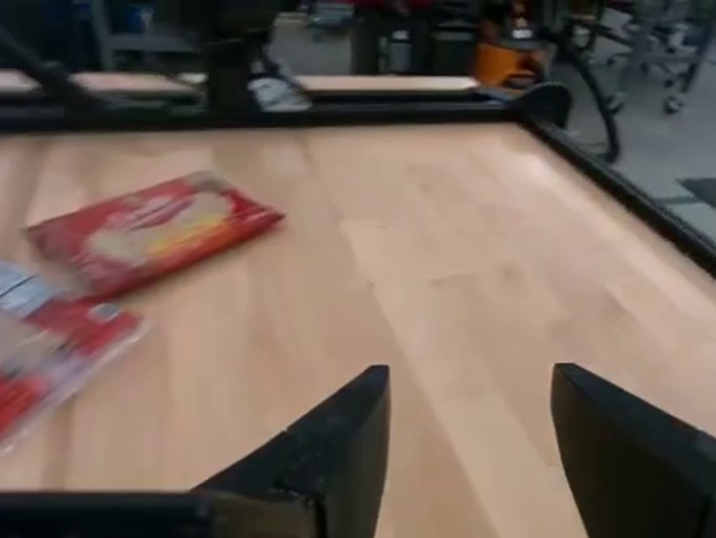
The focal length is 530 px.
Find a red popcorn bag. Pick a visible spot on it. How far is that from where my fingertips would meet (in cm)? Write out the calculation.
Where the fingertips would meet: at (469, 385), depth ≈ 10.9 cm
Red popcorn bag: at (144, 234), depth ≈ 37.4 cm
Forward = object depth - fingertip depth = 37.4 - 10.9 = 26.5 cm
Right of the fingertips ≈ -20.6 cm
Down from the fingertips ≈ -6.2 cm
Straight-line distance = sqrt(forward^2 + right^2 + down^2) = sqrt(26.5^2 + (-20.6)^2 + (-6.2)^2) = 34.1 cm
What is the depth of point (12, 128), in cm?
48.8
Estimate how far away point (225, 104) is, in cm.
55.5
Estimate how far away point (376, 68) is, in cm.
261.7
